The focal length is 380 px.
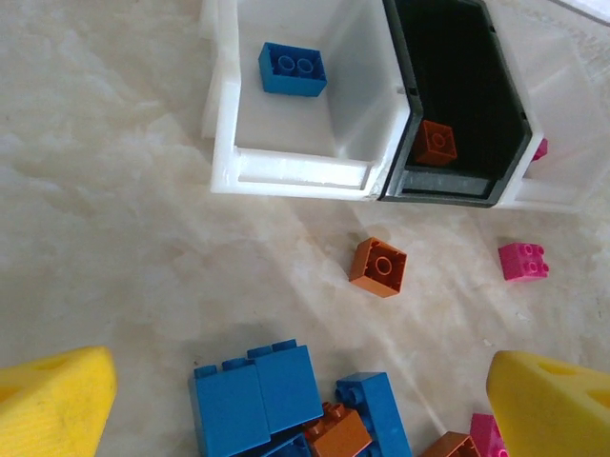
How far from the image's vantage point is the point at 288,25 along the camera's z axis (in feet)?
1.061

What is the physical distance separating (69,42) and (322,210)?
0.210m

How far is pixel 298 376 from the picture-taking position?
0.674 ft

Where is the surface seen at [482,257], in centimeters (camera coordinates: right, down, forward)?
(16.6, 2.3, 33.6)

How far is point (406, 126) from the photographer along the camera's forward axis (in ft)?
0.811

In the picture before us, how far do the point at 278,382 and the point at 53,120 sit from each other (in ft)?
0.683

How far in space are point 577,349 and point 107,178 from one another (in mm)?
419

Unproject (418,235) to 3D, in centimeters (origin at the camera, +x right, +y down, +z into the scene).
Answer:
(10.1, 0.3, 31.5)

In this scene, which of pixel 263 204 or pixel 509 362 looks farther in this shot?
pixel 263 204

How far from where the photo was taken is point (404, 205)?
12.60 inches

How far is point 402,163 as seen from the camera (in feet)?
0.857

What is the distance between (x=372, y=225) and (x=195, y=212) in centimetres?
13.7

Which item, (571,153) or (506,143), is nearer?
(506,143)

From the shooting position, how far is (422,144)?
323 millimetres

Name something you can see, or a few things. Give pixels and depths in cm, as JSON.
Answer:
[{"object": "lone orange lego", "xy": [378, 267], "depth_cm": 27.1}]

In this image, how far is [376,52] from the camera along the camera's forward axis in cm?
26.1

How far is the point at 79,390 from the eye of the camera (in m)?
0.080

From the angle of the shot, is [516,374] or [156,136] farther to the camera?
[156,136]
